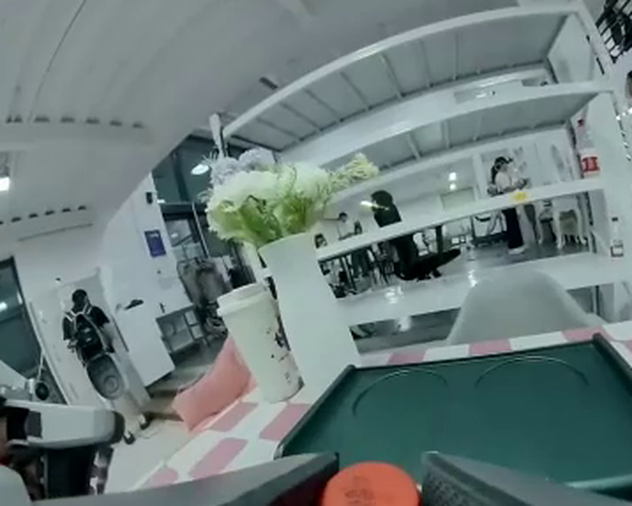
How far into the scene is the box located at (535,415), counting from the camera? Its depth is about 0.3 feet.
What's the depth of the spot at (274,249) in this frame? 1.2 feet, roughly.
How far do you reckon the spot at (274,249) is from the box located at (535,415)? ~1.1 feet
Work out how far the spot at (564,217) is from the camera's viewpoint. It's 9.1 feet away.
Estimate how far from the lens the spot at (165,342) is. It's 12.5 feet away.
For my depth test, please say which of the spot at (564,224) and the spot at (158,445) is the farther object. The farther one is the spot at (564,224).
